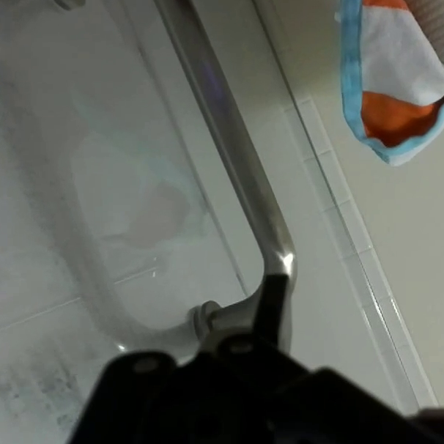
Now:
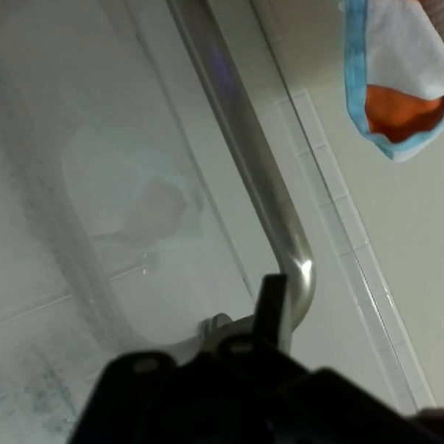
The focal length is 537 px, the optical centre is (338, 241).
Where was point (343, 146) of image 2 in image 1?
[347, 152]
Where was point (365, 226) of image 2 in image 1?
[368, 231]
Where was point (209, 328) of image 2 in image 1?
[201, 316]
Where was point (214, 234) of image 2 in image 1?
[209, 231]
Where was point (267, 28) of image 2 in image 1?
[272, 37]
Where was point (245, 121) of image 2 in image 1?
[233, 124]
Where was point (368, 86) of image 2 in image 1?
[363, 93]
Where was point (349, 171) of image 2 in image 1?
[353, 177]
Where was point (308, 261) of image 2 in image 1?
[289, 254]
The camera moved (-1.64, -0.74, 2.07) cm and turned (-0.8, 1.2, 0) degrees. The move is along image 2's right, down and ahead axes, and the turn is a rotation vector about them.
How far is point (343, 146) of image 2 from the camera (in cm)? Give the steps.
Match in image 1: (347, 152)
Lens distortion: small
Without the rotation = (347, 152) rotated by (0.8, -1.2, 0) degrees = (336, 144)
Parallax in x = 336 − 343 = -7 px, too small to triangulate
Depth by eye ≈ 108.7 cm
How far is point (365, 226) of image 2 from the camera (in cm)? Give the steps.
Match in image 1: (368, 231)
Lens distortion: small
Without the rotation = (368, 231) rotated by (0.8, -1.2, 0) degrees = (357, 224)
Parallax in x = 357 − 365 = -8 px, too small to triangulate
Depth by eye ≈ 112.1 cm
